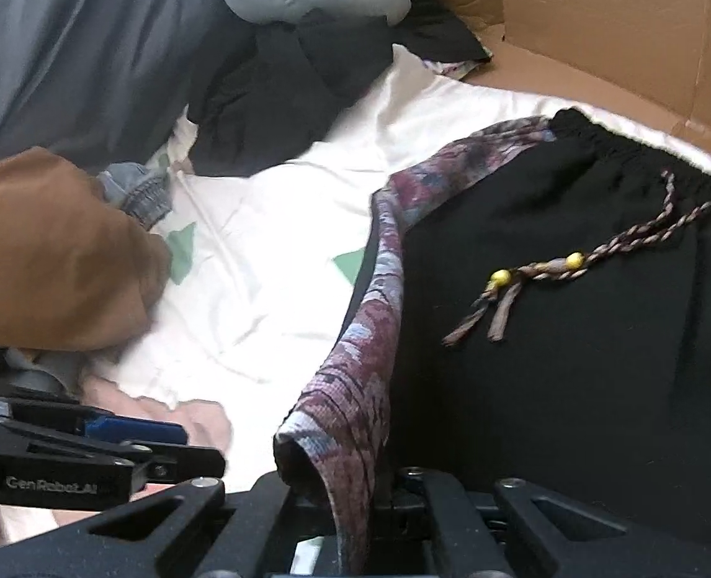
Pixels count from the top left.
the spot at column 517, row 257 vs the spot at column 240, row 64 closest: the spot at column 517, row 257
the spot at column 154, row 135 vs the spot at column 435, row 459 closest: the spot at column 435, row 459
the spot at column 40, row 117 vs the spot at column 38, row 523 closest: the spot at column 38, row 523
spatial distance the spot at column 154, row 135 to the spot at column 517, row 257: 52.9 cm
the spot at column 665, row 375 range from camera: 23.1 cm
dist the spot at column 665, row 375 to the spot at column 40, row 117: 73.4 cm
